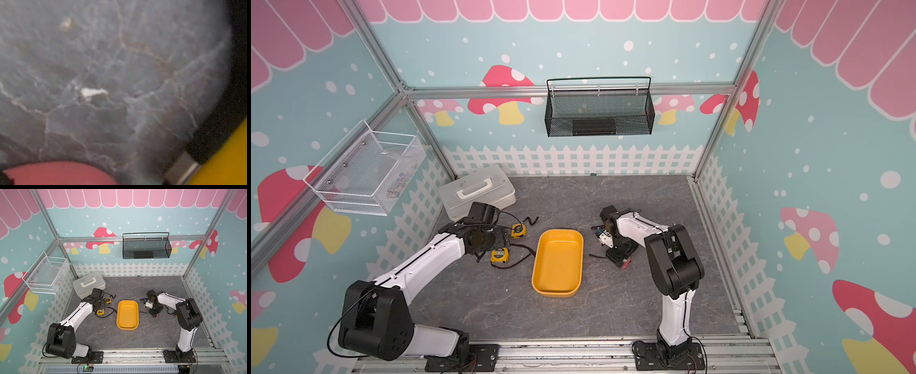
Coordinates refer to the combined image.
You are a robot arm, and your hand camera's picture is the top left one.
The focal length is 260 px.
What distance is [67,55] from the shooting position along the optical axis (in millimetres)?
64

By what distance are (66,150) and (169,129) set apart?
1.32 inches

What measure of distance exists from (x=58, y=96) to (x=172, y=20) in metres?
0.03

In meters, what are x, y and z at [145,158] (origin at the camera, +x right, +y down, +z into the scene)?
(0.006, 0.021, 0.091)

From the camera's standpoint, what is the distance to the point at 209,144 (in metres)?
0.09

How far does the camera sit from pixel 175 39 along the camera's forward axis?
0.07 metres

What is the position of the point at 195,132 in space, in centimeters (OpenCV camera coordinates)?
(2.1, 1.2, 8.9)

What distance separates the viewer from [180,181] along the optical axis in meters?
0.09

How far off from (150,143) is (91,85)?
0.03m

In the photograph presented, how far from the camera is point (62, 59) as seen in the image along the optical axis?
6.4 cm

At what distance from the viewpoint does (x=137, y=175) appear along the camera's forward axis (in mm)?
94

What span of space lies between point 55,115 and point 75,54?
0.02m

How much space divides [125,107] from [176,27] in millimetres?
24

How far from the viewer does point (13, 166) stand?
75mm

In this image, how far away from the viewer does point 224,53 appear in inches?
3.17

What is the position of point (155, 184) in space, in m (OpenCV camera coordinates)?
(0.010, 0.032, 0.100)

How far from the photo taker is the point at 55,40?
0.06m
